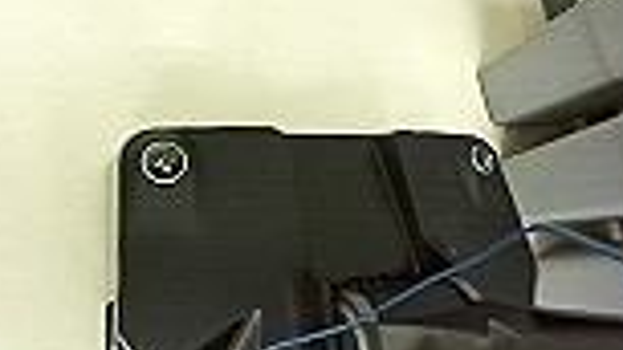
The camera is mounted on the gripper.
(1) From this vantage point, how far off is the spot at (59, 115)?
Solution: approx. 68.9 cm
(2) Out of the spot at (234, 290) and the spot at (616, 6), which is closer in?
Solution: the spot at (234, 290)
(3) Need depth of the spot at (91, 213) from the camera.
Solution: approx. 67.4 cm
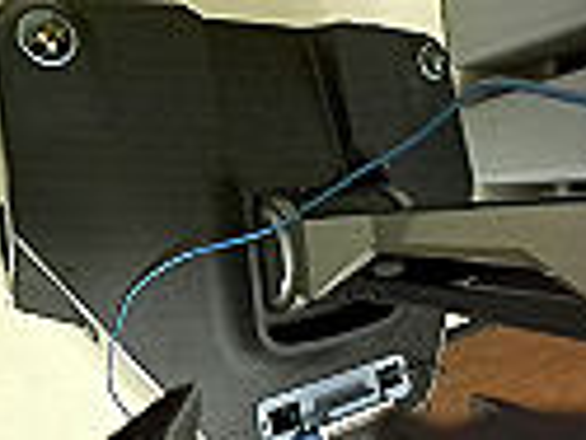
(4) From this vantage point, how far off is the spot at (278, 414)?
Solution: approx. 47.0 cm
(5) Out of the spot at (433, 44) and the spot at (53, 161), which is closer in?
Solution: the spot at (53, 161)
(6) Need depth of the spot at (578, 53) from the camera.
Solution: approx. 109.9 cm
